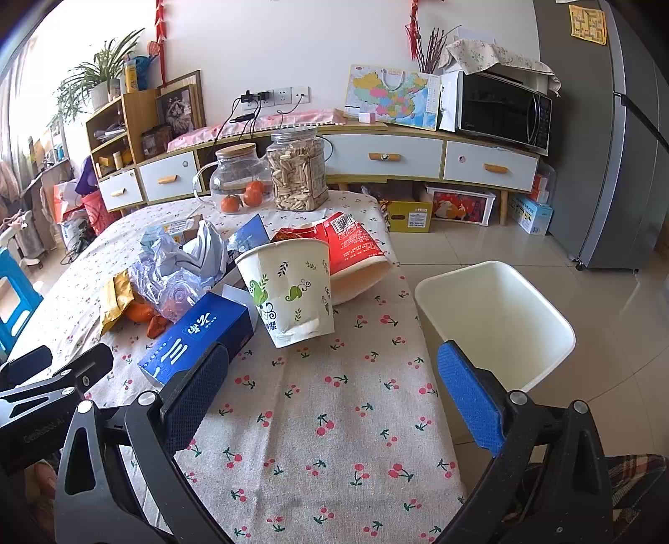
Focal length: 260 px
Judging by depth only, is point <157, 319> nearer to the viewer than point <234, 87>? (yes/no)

Yes.

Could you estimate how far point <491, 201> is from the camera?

That's 1004 mm.

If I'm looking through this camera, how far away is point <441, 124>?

Close to 911 mm.

